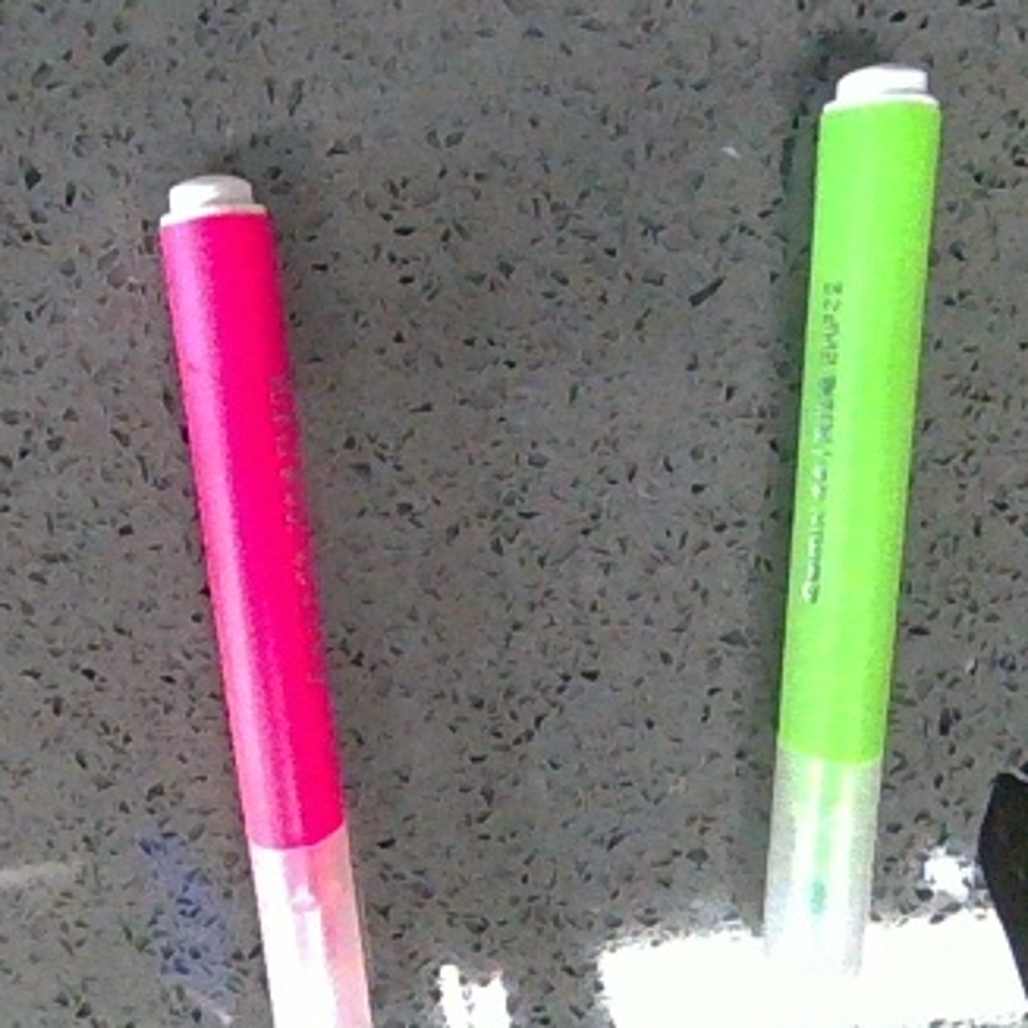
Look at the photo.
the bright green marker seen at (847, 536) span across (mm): 15
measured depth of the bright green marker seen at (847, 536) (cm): 17.4
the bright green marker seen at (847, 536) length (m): 0.130
